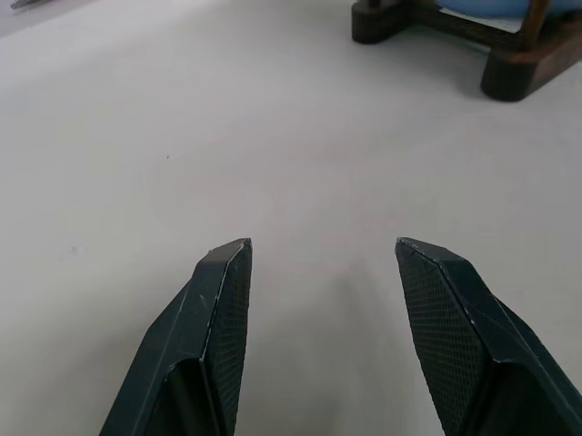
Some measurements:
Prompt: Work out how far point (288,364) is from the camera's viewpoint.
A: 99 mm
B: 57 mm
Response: A

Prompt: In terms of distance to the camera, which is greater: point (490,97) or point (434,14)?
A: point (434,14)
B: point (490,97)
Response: A

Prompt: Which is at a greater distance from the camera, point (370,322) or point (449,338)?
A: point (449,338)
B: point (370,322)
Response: B

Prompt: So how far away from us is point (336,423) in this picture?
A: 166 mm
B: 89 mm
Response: B

